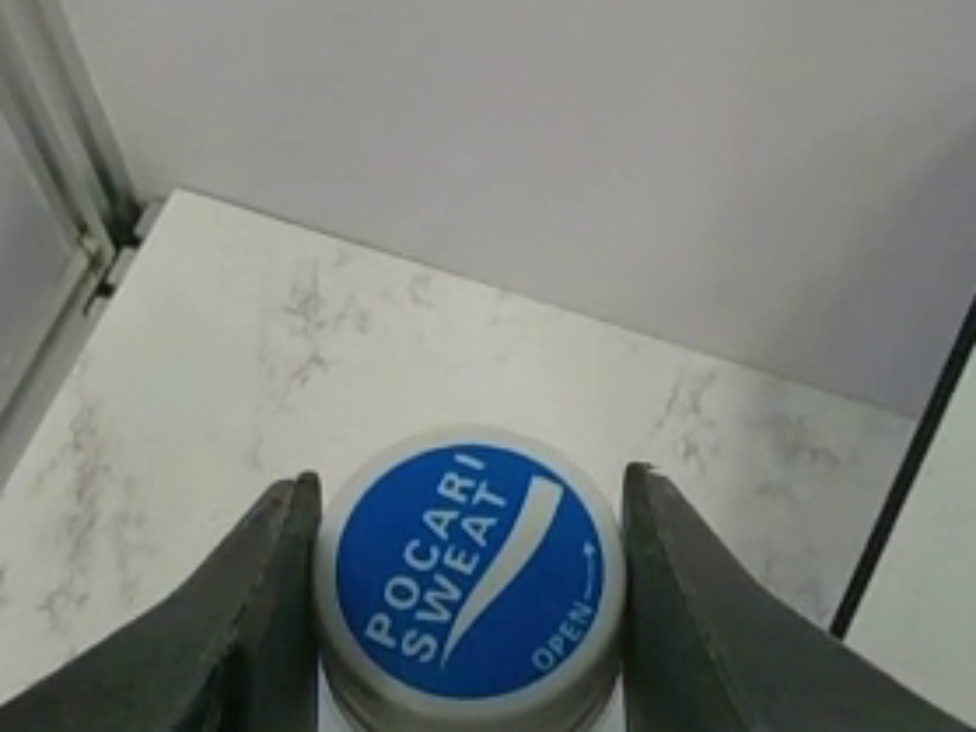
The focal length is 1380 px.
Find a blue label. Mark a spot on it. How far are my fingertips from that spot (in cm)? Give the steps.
Where the fingertips would meet: pixel (476, 512), depth: about 14.9 cm
Blue label: pixel (467, 572), depth: about 12.7 cm
Forward = object depth - fingertip depth = 12.7 - 14.9 = -2.2 cm
Right of the fingertips: about -0.1 cm
Down from the fingertips: about 0.3 cm
Straight-line distance = sqrt(forward^2 + right^2 + down^2) = sqrt((-2.2)^2 + (-0.1)^2 + 0.3^2) = 2.2 cm
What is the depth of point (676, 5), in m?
0.449
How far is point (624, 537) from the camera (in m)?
0.139
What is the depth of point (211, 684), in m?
0.090
